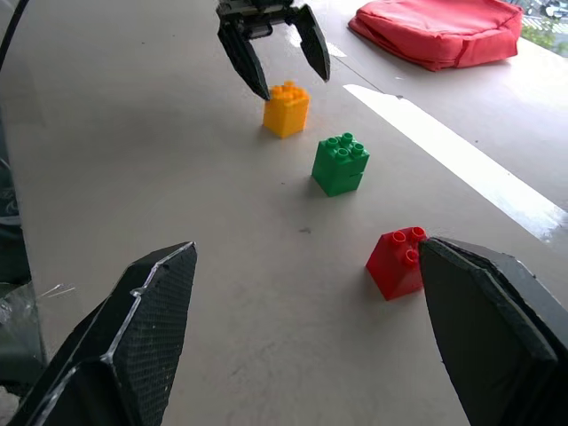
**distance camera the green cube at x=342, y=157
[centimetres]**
Approximately 27.5 centimetres.

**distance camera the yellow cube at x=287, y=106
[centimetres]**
Approximately 32.3 centimetres.

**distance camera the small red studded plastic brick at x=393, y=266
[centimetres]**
Approximately 22.4 centimetres.

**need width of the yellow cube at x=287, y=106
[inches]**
Approximately 1.6 inches.

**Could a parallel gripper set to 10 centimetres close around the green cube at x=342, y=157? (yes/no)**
Yes.

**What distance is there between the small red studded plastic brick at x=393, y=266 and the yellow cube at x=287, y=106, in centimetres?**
Approximately 17.9 centimetres.

